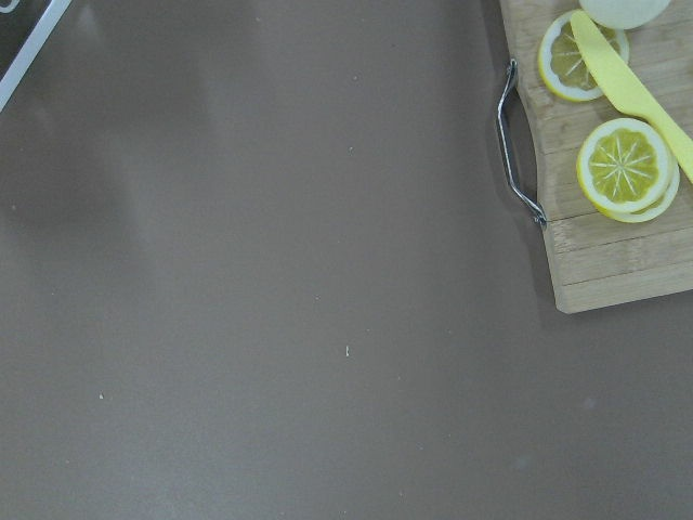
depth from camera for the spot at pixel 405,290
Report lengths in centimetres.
36.2 cm.

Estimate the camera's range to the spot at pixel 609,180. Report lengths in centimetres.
Estimated at 31.9 cm.

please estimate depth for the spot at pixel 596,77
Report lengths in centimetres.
It's roughly 32.3 cm from the lens.

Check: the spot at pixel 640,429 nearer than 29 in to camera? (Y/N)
Y

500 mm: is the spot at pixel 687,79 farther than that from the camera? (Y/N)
N

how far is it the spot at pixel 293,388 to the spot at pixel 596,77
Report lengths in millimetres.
Straight line: 294 mm.

